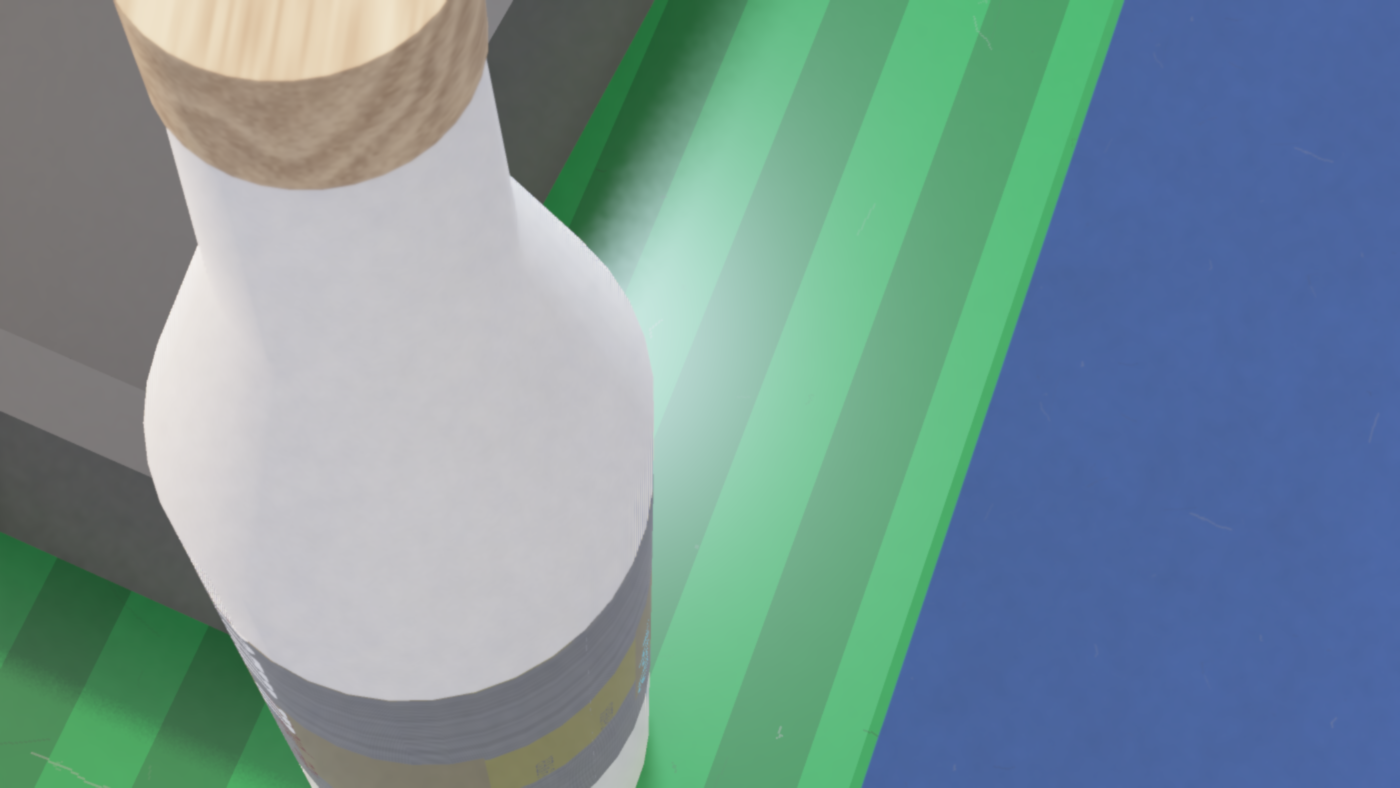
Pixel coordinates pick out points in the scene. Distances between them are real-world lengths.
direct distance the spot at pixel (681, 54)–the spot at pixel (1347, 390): 96.8 cm
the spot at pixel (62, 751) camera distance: 38.3 cm
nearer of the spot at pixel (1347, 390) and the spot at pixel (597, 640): The spot at pixel (597, 640)
